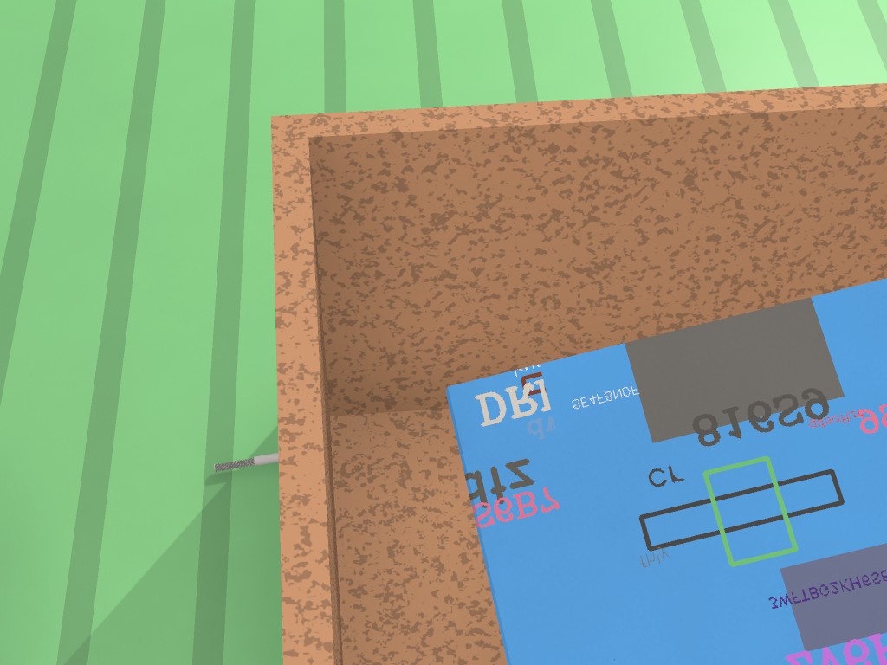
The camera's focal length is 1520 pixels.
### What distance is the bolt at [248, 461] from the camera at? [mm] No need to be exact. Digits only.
484

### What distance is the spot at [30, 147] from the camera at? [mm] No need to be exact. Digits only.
596

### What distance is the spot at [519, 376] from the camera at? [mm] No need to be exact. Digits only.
375

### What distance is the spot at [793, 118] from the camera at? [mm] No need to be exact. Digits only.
424

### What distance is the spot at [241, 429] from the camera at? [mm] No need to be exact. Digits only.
498

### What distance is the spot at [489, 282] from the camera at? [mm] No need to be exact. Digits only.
460

